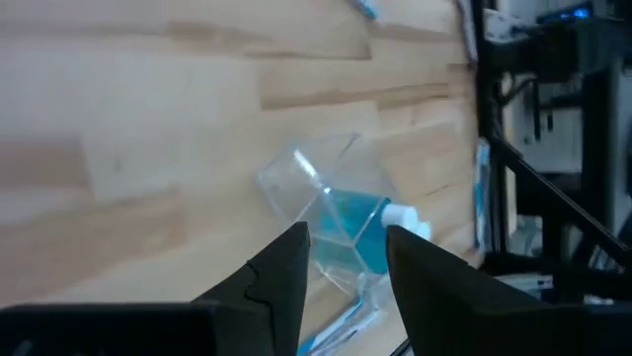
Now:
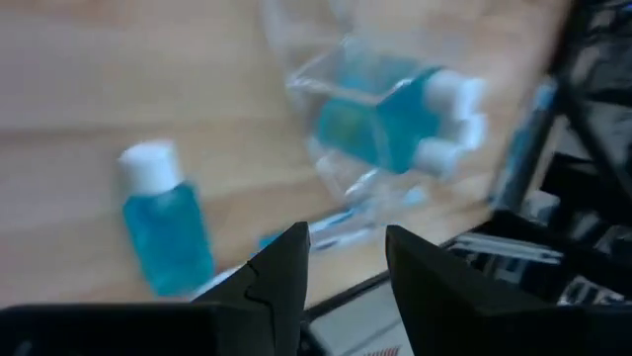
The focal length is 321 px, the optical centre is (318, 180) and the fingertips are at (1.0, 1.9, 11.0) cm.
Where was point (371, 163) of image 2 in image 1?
[361, 271]
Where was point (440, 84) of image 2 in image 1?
[390, 213]
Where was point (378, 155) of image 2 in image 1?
[364, 267]
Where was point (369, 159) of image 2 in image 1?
[358, 269]
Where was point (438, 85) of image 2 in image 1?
[389, 214]
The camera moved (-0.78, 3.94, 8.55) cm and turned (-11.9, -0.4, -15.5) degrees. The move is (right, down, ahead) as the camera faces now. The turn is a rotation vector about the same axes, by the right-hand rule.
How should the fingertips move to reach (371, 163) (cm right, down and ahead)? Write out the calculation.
Match in image 1: (361, 271)
Lens distortion: small
With the camera's turn undone = (361, 271) rotated by (11.9, 0.4, 15.5) degrees = (345, 211)
Disparity in y = 211 - 163 = 48 px
Pixels from centre = 211 - 180 = 31 px
Depth = (focal length · move down - pixels from centre · move ahead) / disparity = (321 · 3.94 - 31 · 8.55) / 48 = (1264.74 - 265.05) / 48 = 999.69 / 48 = 20.8 cm
Right of the camera = (x - centre x) · depth / focal length = (371 - 318) · 20.8 / 321 = 3.4 cm
Down from the camera = (y - centre y) · depth / focal length = (163 - 180) · 20.8 / 321 = -1.1 cm
Offset = (right, down, depth) - fingertips = (3.4, -1.1, 20.8) - (1.0, 1.9, 11.0) = (2.4, -3.0, 9.8) cm
Between the fingers? no
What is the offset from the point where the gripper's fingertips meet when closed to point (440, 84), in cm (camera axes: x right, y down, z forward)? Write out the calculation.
Match in image 1: (390, 213)
Lens distortion: small
With the camera's turn undone = (390, 213) rotated by (11.9, 0.4, 15.5) degrees = (389, 165)
Disparity in y = 165 - 84 = 81 px
Pixels from centre = 165 - 180 = -15 px
Depth = (focal length · move down - pixels from centre · move ahead) / disparity = (321 · 3.94 - (-15) · 8.55) / 81 = (1264.74 - (-128.25)) / 81 = 1392.99 / 81 = 17.2 cm
Right of the camera = (x - centre x) · depth / focal length = (440 - 318) · 17.2 / 321 = 6.5 cm
Down from the camera = (y - centre y) · depth / focal length = (84 - 180) · 17.2 / 321 = -5.1 cm
Offset = (right, down, depth) - fingertips = (6.5, -5.1, 17.2) - (1.0, 1.9, 11.0) = (5.5, -7.0, 6.2) cm
Between the fingers? no
